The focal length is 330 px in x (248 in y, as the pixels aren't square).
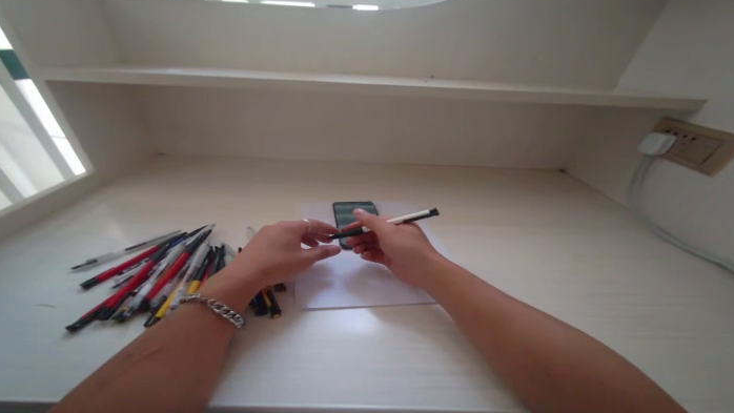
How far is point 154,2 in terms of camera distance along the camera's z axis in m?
0.624

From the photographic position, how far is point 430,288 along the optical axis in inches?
13.03

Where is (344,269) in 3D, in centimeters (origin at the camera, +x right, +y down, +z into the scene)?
(-3.0, 10.8, 41.7)

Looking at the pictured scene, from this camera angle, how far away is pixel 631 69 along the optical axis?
677 millimetres

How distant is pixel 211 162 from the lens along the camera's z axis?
0.833 meters

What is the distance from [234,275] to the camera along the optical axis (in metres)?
0.285

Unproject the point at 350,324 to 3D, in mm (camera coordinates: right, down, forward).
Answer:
(-17, 161, 327)

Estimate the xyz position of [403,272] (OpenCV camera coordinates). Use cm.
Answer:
(3.9, 9.5, 34.9)

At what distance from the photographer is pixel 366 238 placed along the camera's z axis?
399 mm

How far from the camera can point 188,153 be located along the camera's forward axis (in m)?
0.814

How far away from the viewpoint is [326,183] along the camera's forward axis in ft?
2.971

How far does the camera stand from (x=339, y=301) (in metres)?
0.357
